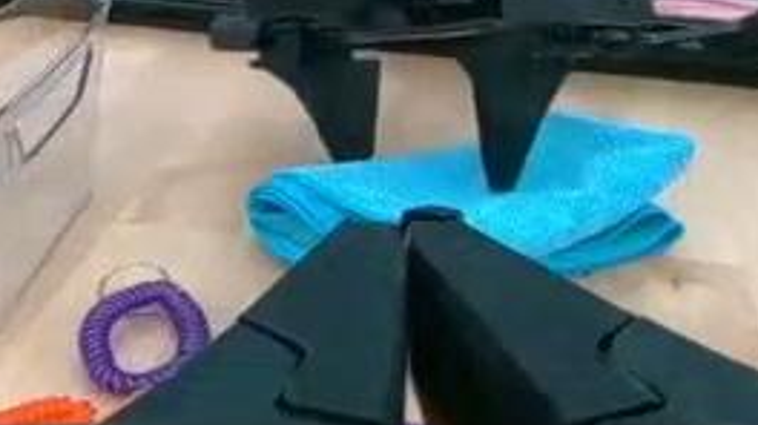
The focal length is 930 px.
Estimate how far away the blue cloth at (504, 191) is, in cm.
36.3
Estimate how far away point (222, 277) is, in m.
0.357
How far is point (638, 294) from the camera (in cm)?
33.9
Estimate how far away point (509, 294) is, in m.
0.078
